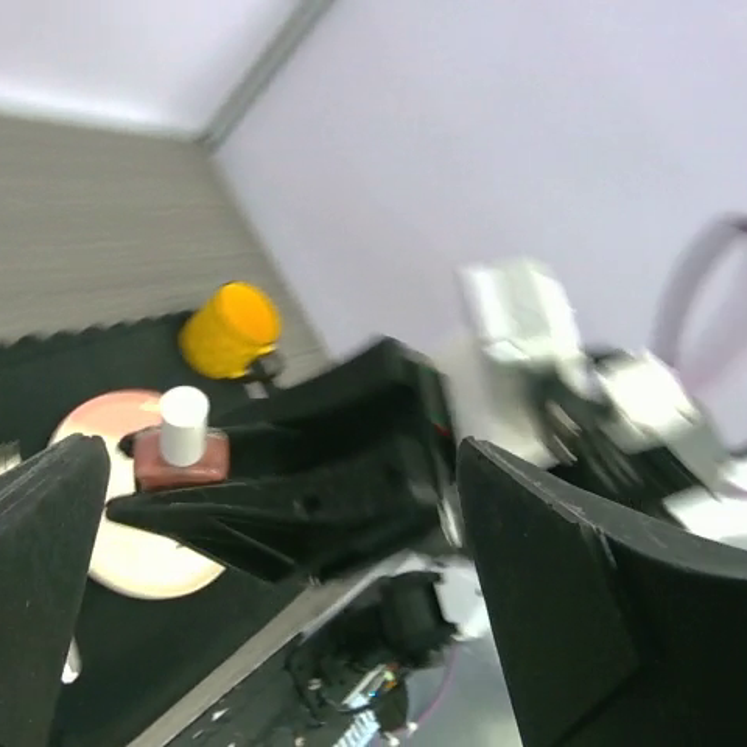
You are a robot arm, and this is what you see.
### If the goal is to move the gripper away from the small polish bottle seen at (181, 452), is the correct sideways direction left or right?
Right

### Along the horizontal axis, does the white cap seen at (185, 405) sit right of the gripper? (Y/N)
N

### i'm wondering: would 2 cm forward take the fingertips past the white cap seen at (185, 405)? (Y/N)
N

